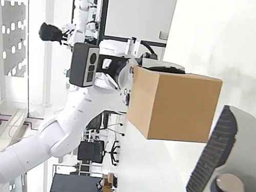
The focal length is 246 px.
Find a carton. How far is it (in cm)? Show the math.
Pixel: (175, 105)
Edge pixels: (167, 140), (177, 72)
Span in the image = sqrt((177 - 167)^2 + (140 - 72)^2) = 69 px
True span: about 8.6 cm
Depth = focal length * true span / span in the image = 246 * 8.6 / 69 = 30.7 cm
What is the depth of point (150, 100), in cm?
29.7
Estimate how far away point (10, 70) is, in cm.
718.2
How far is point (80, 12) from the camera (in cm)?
207.7
